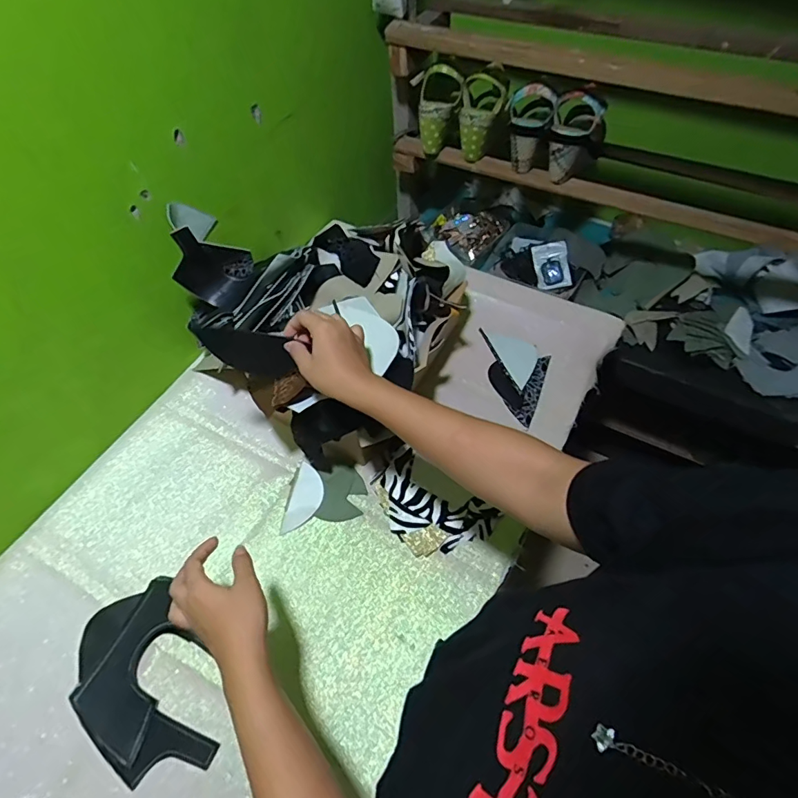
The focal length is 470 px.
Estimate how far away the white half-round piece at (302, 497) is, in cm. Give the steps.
Opposite edges: (306, 461), (284, 534)
Physical size ≈ 10.9 cm
Apparent size = sqrt((306 - 284)^2 + (534 - 461)^2) = 76 px
Depth = focal length * physical size / apparent size = 470 * 10.9 / 76 = 67.4 cm
